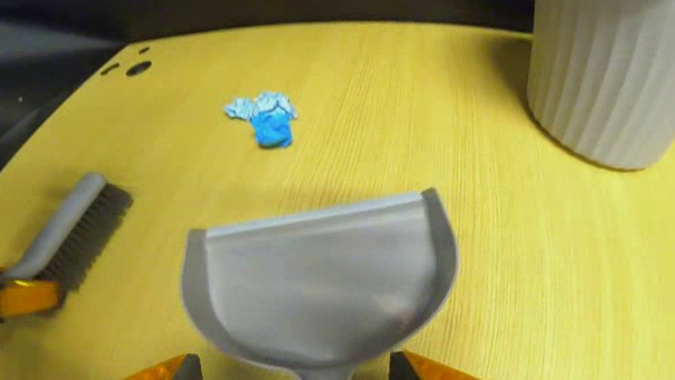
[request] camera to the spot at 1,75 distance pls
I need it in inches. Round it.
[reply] Approximately 20 inches.
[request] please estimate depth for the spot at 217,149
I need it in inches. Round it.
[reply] Approximately 15 inches.
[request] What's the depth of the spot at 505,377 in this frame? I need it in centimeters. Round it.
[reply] Approximately 20 centimeters.
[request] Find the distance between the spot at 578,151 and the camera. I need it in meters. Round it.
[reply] Approximately 0.31 meters.
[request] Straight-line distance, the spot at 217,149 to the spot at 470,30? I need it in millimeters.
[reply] Approximately 424 millimeters.
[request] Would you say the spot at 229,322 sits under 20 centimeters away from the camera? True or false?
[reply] False.
